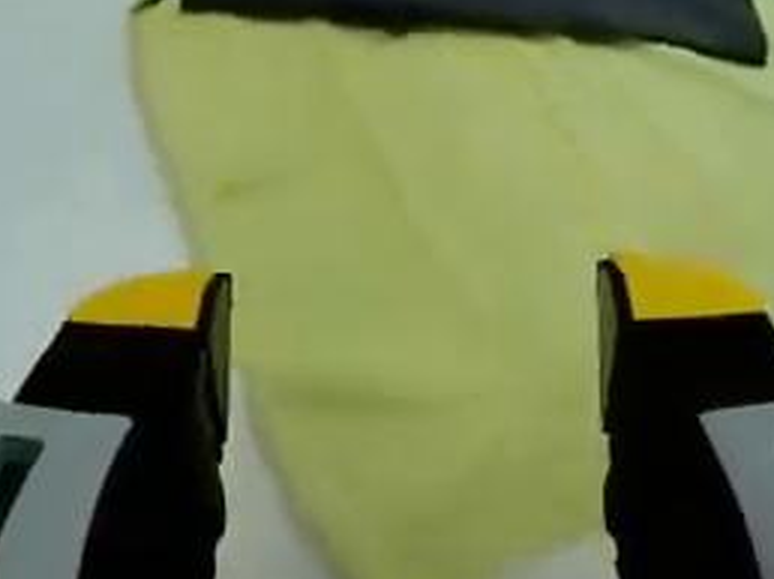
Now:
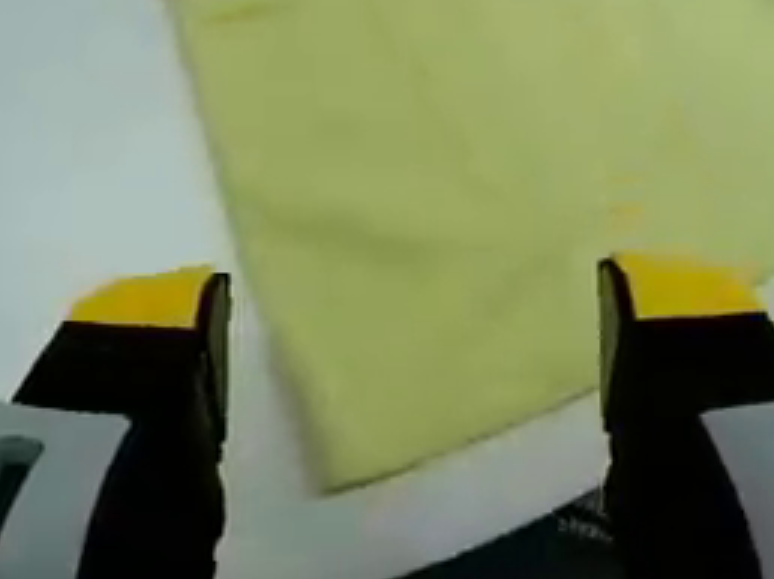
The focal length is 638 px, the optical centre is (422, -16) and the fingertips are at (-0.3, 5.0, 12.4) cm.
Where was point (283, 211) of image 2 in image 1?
[295, 384]
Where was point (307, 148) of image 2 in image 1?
[313, 312]
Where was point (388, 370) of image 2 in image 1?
[408, 518]
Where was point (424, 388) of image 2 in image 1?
[444, 532]
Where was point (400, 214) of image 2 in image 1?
[411, 369]
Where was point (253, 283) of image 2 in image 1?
[267, 447]
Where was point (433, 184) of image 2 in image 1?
[441, 336]
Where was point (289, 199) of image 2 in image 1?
[300, 372]
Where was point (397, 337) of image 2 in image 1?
[415, 487]
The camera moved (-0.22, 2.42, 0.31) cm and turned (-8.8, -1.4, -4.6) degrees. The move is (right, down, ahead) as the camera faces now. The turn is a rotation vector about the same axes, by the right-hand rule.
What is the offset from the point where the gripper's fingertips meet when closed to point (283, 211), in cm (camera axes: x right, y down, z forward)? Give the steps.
In image 1: (295, 384)
Lens distortion: too large to triangulate
Depth by eye ≈ 19.2 cm
Right of the camera ≈ -4.5 cm
Down from the camera ≈ 7.3 cm
Offset = (right, down, depth) − fingertips = (-4.5, 7.3, 19.2) − (-0.3, 5.0, 12.4) = (-4.2, 2.3, 6.8) cm
Between the fingers? no
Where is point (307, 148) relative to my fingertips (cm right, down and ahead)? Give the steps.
In image 1: (313, 312)
Lens distortion: too large to triangulate
Depth by eye ≈ 21.2 cm
Right of the camera ≈ -4.0 cm
Down from the camera ≈ 5.6 cm
Offset = (right, down, depth) − fingertips = (-4.0, 5.6, 21.2) − (-0.3, 5.0, 12.4) = (-3.7, 0.6, 8.8) cm
Between the fingers? no
